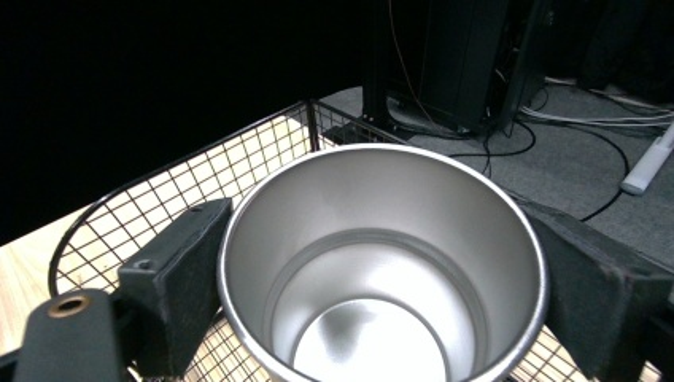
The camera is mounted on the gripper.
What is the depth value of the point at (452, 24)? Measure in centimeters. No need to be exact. 130 cm
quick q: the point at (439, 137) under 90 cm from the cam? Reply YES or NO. NO
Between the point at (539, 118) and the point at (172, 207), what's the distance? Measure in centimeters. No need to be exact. 173 cm
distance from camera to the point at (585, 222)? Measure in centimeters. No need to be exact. 118 cm
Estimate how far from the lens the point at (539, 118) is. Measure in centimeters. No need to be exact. 164 cm
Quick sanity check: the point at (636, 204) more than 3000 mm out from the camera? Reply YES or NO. NO
